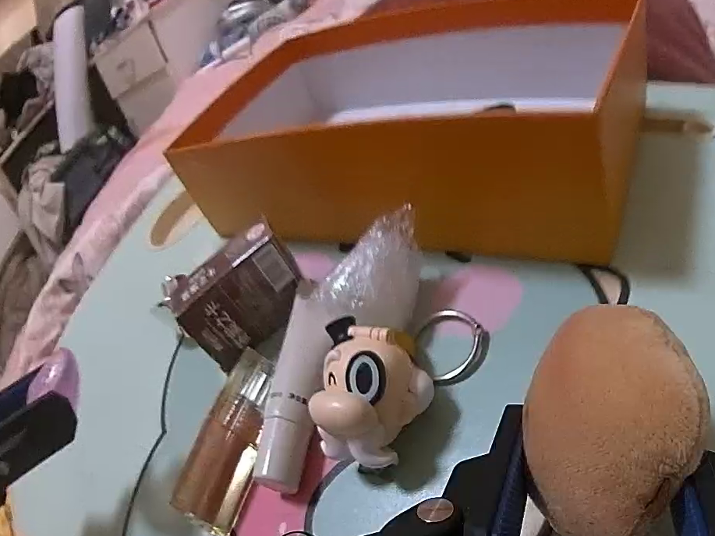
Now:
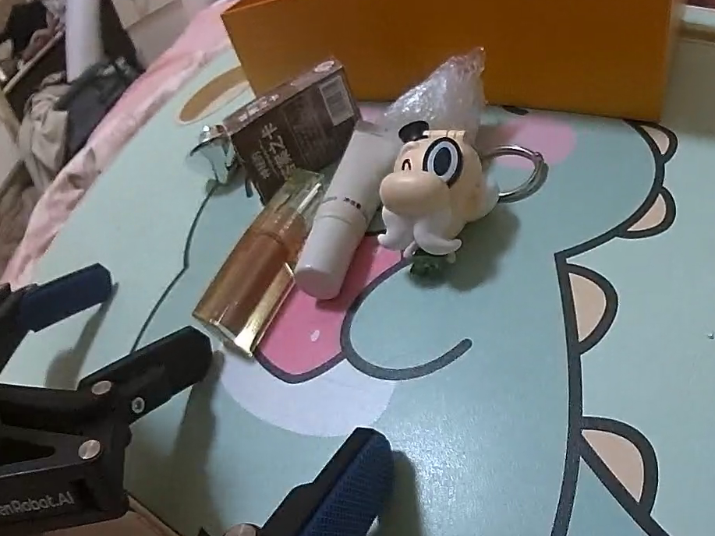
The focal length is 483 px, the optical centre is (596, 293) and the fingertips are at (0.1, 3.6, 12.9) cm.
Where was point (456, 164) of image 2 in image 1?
[378, 380]
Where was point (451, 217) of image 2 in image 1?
[383, 432]
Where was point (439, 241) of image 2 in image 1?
[374, 459]
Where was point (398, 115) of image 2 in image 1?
[326, 303]
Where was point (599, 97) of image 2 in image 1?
[544, 239]
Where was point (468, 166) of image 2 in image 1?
[393, 375]
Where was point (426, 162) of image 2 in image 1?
[349, 380]
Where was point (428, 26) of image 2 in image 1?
[359, 172]
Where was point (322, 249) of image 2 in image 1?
[272, 455]
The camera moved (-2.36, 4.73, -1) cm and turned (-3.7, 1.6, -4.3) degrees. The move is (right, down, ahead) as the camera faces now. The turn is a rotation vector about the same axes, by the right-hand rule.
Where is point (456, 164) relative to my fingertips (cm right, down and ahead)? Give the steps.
Same point in image 1: (378, 380)
Lens distortion: too large to triangulate
Depth ≈ 12.8 cm
Right of the camera ≈ -3.9 cm
Down from the camera ≈ -3.6 cm
From the fingertips = (right, down, depth) - fingertips = (-3.9, -3.6, 12.8) - (0.1, 3.6, 12.9) = (-4.0, -7.2, -0.1) cm
Is that point where the fingertips would close? no
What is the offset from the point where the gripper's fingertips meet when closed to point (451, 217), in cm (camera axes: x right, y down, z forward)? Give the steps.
Same point in image 1: (383, 432)
Lens distortion: too large to triangulate
Depth ≈ 13.1 cm
Right of the camera ≈ -4.1 cm
Down from the camera ≈ -2.1 cm
From the fingertips = (right, down, depth) - fingertips = (-4.1, -2.1, 13.1) - (0.1, 3.6, 12.9) = (-4.2, -5.7, 0.2) cm
Is that point where the fingertips would close? no
